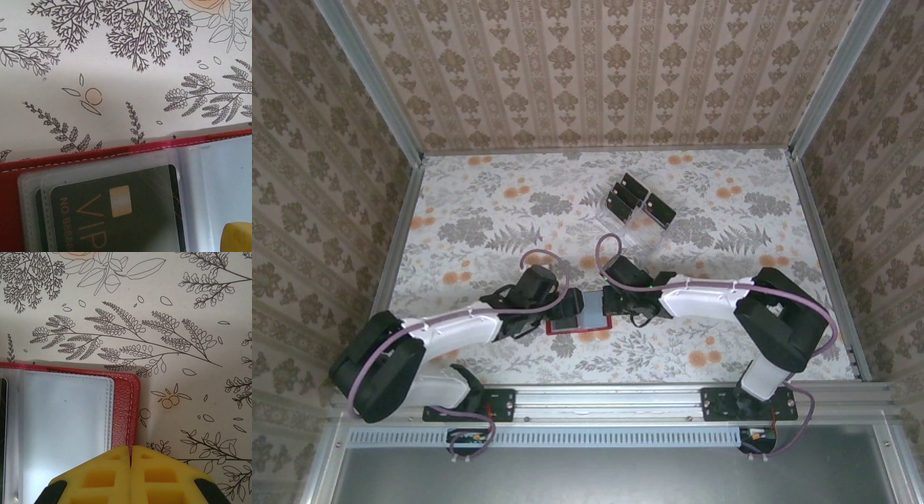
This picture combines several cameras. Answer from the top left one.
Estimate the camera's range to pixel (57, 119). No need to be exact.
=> I'd say 11 cm.
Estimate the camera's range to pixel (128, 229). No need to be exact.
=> I'd say 10 cm.
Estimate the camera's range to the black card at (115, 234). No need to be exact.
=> I'd say 10 cm.
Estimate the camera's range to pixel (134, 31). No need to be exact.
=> I'd say 12 cm.
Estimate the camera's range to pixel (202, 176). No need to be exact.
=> I'd say 13 cm.
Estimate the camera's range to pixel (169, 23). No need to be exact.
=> I'd say 13 cm.
